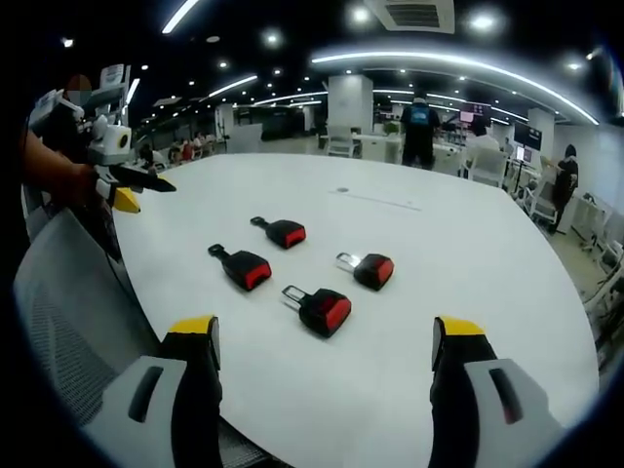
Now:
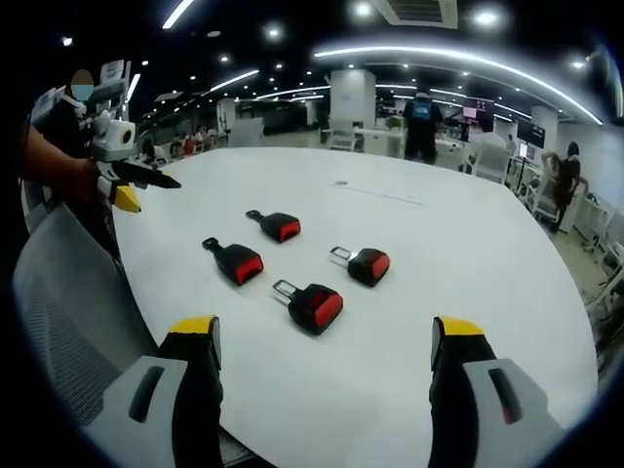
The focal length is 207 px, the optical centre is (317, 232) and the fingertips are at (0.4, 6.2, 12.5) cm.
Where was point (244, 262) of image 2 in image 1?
[252, 268]
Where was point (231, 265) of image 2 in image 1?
[239, 271]
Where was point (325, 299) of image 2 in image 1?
[334, 304]
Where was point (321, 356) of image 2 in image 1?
[329, 359]
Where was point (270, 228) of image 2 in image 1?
[275, 235]
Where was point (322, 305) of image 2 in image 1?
[332, 309]
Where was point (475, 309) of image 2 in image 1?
[475, 310]
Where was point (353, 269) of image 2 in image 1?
[359, 274]
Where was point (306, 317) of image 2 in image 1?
[317, 321]
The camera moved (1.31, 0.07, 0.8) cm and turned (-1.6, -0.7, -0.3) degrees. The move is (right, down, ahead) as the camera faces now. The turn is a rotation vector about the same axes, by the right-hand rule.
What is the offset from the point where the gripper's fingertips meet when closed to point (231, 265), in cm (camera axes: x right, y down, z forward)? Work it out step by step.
In image 1: (239, 271)
Lens distortion: too large to triangulate
Estimated depth ~ 26.3 cm
Right of the camera ~ -11.7 cm
Down from the camera ~ 4.5 cm
Offset = (right, down, depth) - fingertips = (-11.7, 4.5, 26.3) - (0.4, 6.2, 12.5) = (-12.1, -1.7, 13.8) cm
If I closed now, would that point be between the fingertips? no
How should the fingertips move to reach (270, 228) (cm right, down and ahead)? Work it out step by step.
In image 1: (275, 235)
Lens distortion: small
Without the rotation = (275, 235) rotated by (1.6, 0.7, 0.3) degrees = (278, 229)
Disparity in x = 278 - 270 = 8 px, too small to triangulate
Estimated depth ~ 36.7 cm
Right of the camera ~ -8.5 cm
Down from the camera ~ -0.8 cm
Offset = (right, down, depth) - fingertips = (-8.5, -0.8, 36.7) - (0.4, 6.2, 12.5) = (-8.9, -7.0, 24.2) cm
If I closed now, would that point be between the fingertips? no
